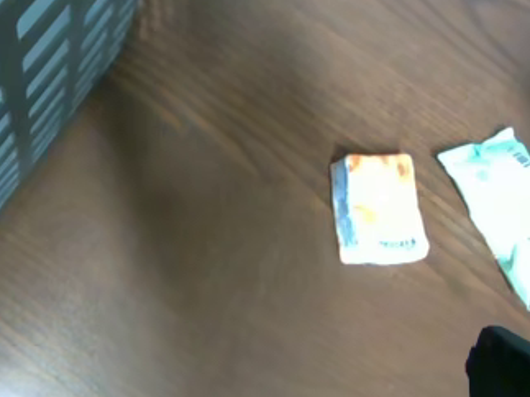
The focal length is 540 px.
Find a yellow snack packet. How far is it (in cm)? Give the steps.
Position in the image: (381, 235)
Opposite edges: (371, 156), (386, 263)
Apparent size = sqrt((386 - 371)^2 + (263 - 156)^2) = 108 px
Actual size: about 7.4 cm
Depth = focal length * actual size / apparent size = 540 * 7.4 / 108 = 37.0 cm
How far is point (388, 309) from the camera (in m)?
0.377
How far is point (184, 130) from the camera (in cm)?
37.9
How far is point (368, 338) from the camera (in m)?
0.368
